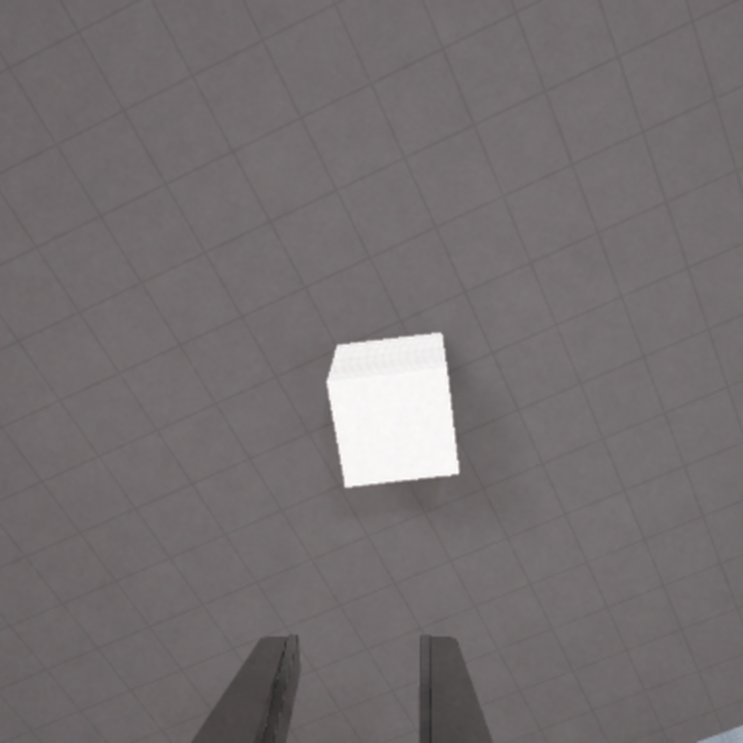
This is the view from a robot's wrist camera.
Prompt: Left or right of the gripper: point [14, 589]?
[1] right
[2] left
Response: 2

Prompt: In the image from the wrist camera, what shift lines the gripper up on the cube?
Response: right by 0.003 m; up by 0.014 m

Prompt: need to line the fingers up with point [707, 295], which way, left or right?
[1] right
[2] left
Response: 1

Prompt: For alignment with point [178, 97], how should the TCP move across and up or down in its own frame?
[1] right by 0.045 m; down by 0.079 m
[2] left by 0.045 m; up by 0.079 m
[3] right by 0.045 m; up by 0.079 m
[4] left by 0.045 m; down by 0.079 m
Response: 2

Prompt: Estimate the vertical offset, in the end effector's frame, from the end-effector axis to point [707, 295].
[1] down by 0.031 m
[2] up by 0.031 m
Response: 2

Prompt: tcp to the cube along the approach axis, how far
[1] 0.041 m
[2] 0.059 m
[3] 0.028 m
[4] 0.085 m
Response: 2

Prompt: Could you estimate how far point [707, 295] is from the camera?
[1] 0.187 m
[2] 0.313 m
Response: 1

